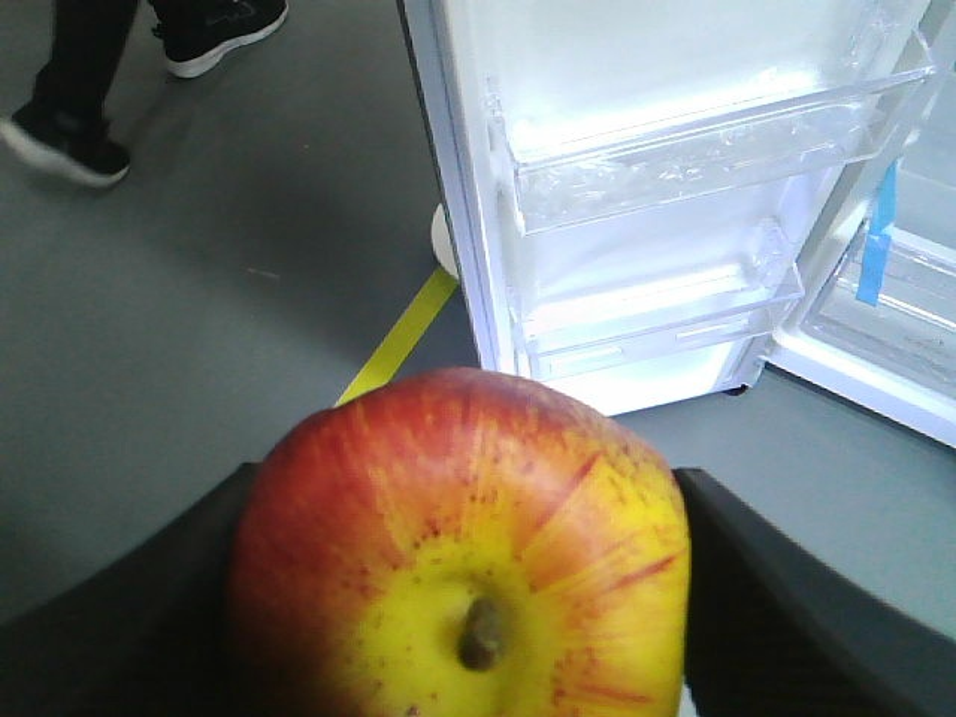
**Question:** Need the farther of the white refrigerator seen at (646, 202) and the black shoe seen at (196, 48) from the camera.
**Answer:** Seen from the camera, of the white refrigerator seen at (646, 202) and the black shoe seen at (196, 48) the further one is the black shoe.

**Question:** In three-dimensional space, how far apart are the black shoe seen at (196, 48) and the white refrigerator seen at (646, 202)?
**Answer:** The estimated distance from the white refrigerator seen at (646, 202) to the black shoe seen at (196, 48) is 1.457 meters.

